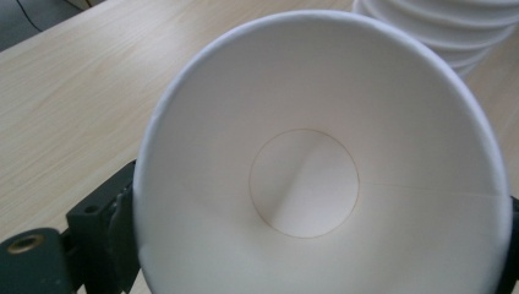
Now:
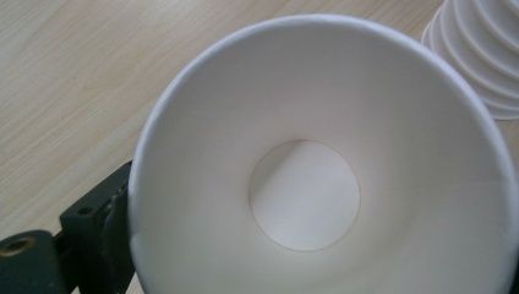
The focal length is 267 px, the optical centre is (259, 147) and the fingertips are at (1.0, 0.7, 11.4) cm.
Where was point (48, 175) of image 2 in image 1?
[48, 199]
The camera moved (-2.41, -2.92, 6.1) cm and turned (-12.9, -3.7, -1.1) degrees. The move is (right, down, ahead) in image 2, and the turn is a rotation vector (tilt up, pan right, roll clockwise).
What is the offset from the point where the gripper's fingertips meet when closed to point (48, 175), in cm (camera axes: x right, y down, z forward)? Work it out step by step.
Match in image 1: (48, 199)
Lens distortion: small
Corrected for the turn = (48, 199) rotated by (12.9, 3.7, 1.1) degrees = (77, 134)
Disparity in y = 134 − 175 = -41 px
Pixels from centre = 134 − 147 = -13 px
Depth = (focal length × move down − pixels from centre × move ahead) / disparity = (267 × (-2.92) − (-13) × 6.1) / (-41) = (-779.64 − (-79.3)) / (-41) = -700.34 / (-41) = 17.1 cm
Right of the camera ≈ -13.7 cm
Down from the camera ≈ 1.8 cm
From the fingertips = (right, down, depth) − fingertips = (-13.7, 1.8, 17.1) − (1.0, 0.7, 11.4) = (-14.7, 1.1, 5.7) cm
Between the fingers? no
